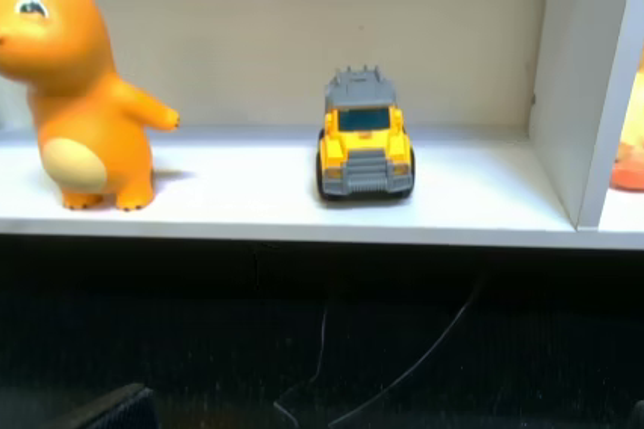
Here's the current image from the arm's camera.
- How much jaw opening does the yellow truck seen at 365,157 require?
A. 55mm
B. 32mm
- A
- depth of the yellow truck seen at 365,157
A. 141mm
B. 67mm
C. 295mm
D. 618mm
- C
